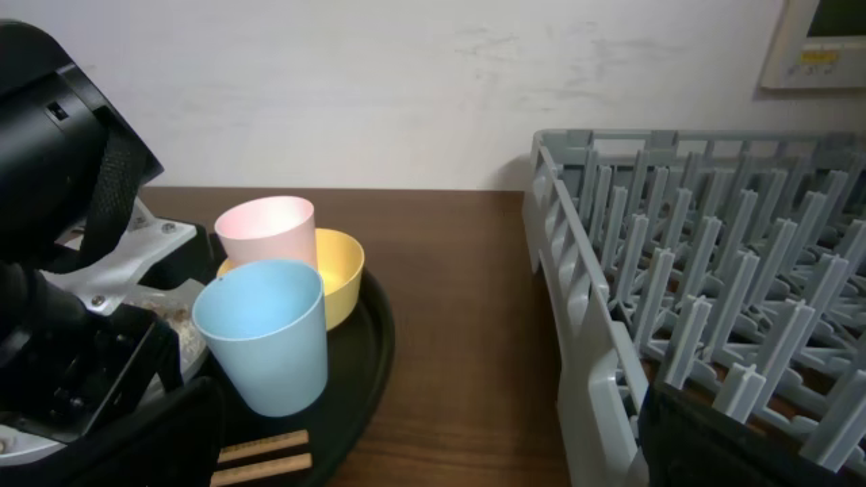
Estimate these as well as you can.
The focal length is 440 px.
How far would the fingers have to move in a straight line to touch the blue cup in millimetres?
239
